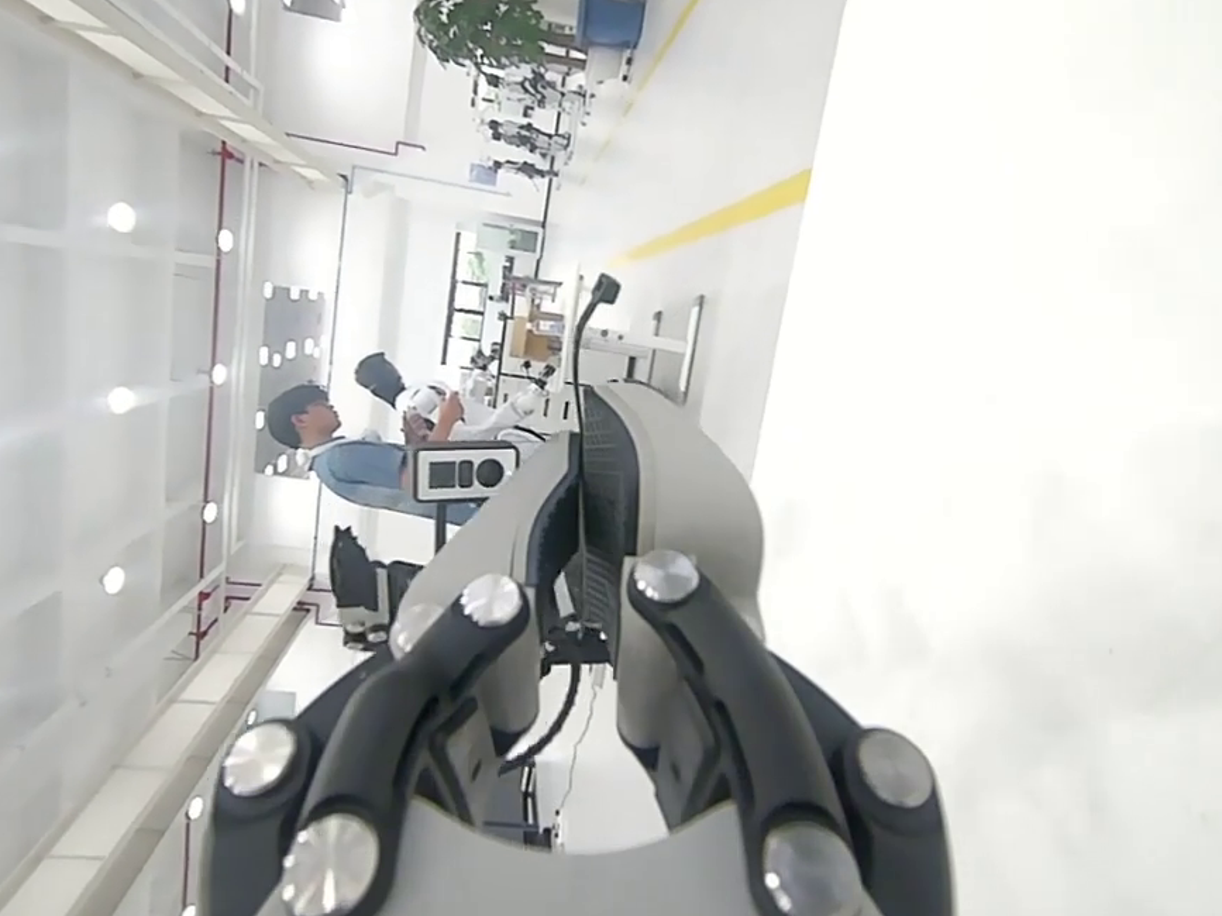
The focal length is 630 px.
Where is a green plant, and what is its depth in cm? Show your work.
Position in the image: (482, 31)
Endpoints: (416, 29), (550, 29)
Apparent span = 550 - 416 = 134 px
Physical span: about 109.8 cm
Distance = focal length * physical span / apparent span = 630 * 109.8 / 134 = 516.2 cm
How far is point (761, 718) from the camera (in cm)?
7.2
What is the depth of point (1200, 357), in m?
0.199
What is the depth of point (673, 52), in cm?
389.2
